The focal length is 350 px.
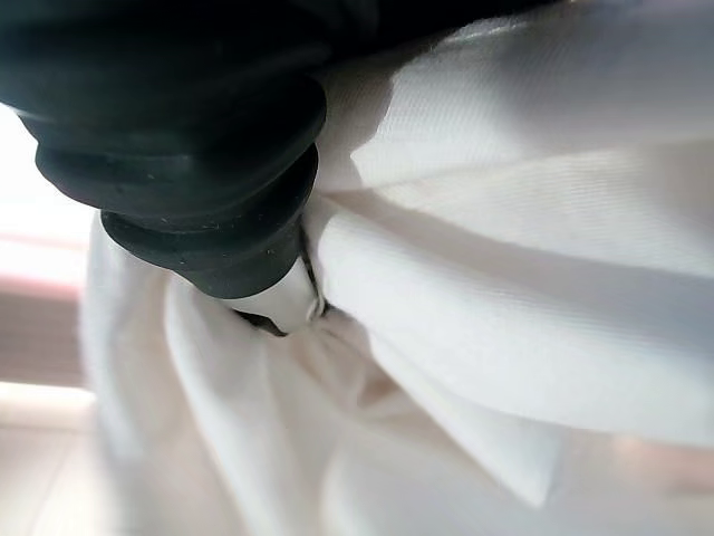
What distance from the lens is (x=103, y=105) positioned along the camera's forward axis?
0.065m

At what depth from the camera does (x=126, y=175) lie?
0.080m

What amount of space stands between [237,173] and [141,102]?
0.071 feet

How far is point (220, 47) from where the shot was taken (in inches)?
2.60

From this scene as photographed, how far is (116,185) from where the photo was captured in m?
0.081

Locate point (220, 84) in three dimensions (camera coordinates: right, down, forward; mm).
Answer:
(-24, -40, 70)

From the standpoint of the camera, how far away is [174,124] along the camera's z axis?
0.235ft

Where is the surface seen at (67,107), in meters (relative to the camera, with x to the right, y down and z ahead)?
(-0.051, -0.033, 0.065)

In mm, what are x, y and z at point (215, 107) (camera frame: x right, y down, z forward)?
(-26, -37, 73)

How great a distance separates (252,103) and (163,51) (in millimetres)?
20

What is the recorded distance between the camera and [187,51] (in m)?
0.064

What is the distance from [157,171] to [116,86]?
0.019m

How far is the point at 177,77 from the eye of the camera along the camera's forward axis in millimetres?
65

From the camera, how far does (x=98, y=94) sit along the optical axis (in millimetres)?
63

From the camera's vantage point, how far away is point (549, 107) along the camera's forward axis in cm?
6.8

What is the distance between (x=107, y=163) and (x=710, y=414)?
15.6cm
